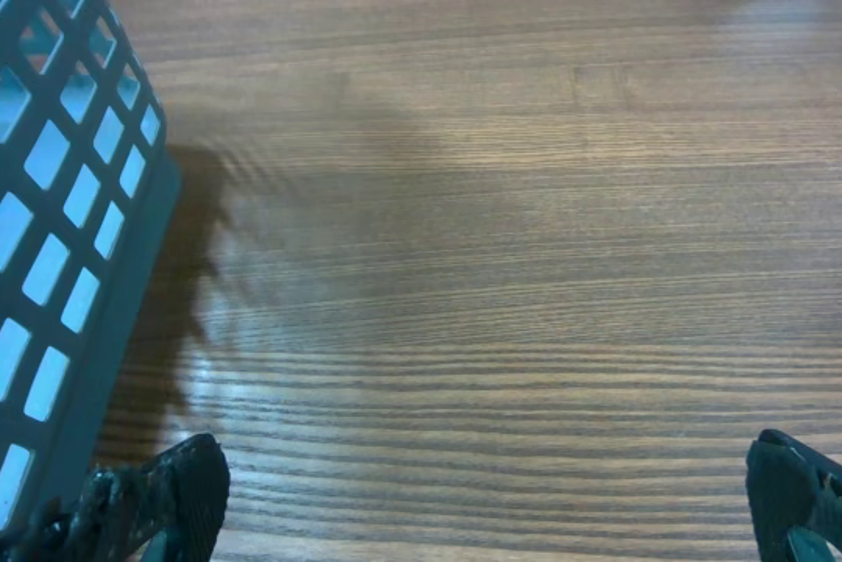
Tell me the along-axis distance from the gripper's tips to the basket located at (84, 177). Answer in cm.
around 13.5cm
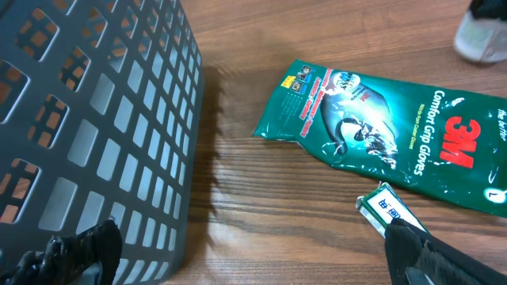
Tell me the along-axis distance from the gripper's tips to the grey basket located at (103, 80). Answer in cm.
around 9.5cm
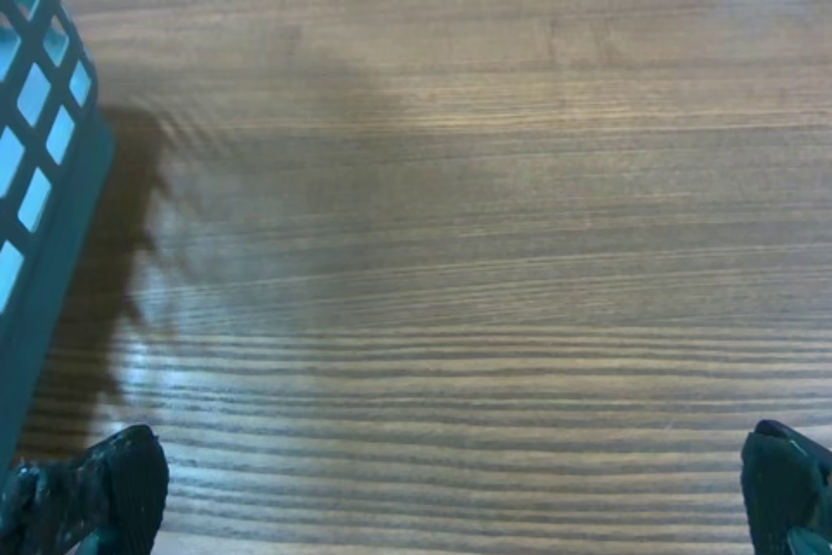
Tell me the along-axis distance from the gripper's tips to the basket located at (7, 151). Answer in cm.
around 13.4cm
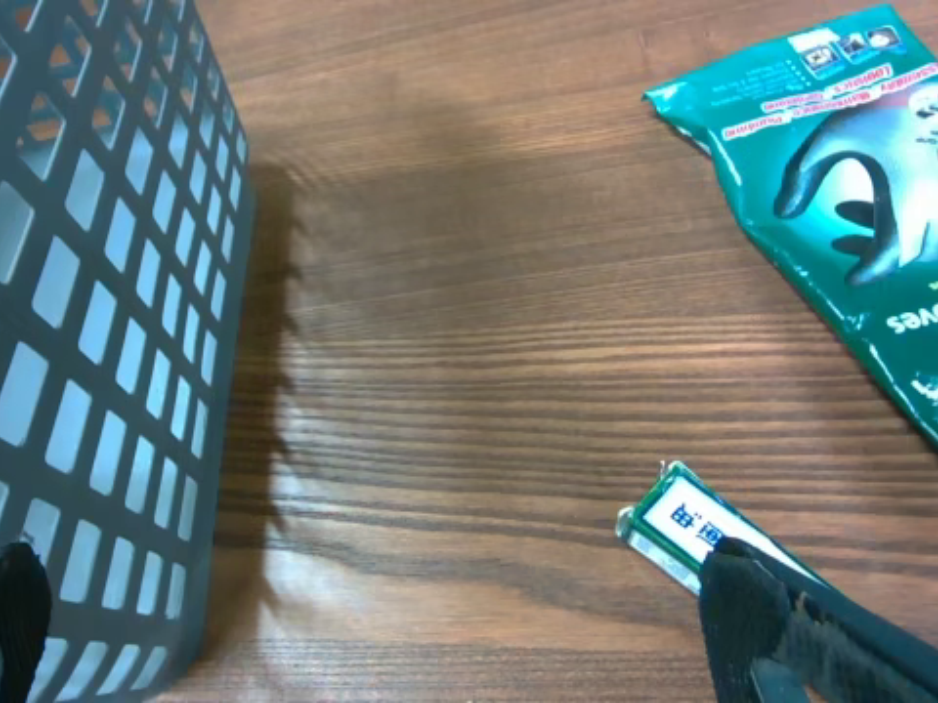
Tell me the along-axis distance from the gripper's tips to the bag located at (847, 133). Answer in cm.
around 26.6cm
